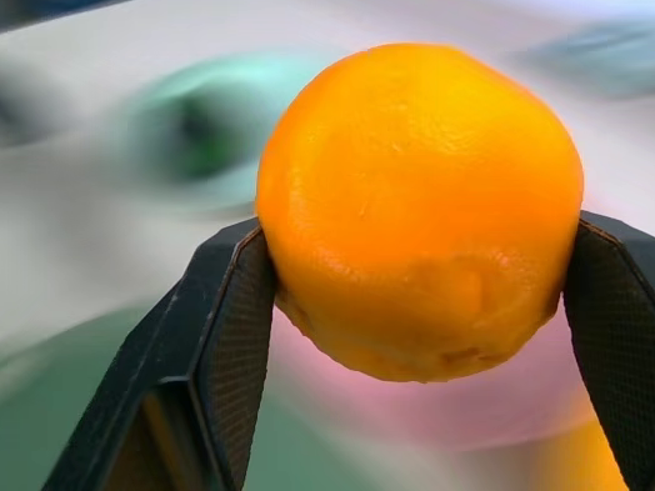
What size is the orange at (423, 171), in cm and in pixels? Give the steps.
Actual span ≈ 6.2 cm
Edges: (375, 377), (453, 47)
Span in pixels = √((453 − 375)² + (377 − 47)²) = 339 px
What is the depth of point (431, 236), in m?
0.07
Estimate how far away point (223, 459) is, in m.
0.06
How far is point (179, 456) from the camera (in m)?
0.06
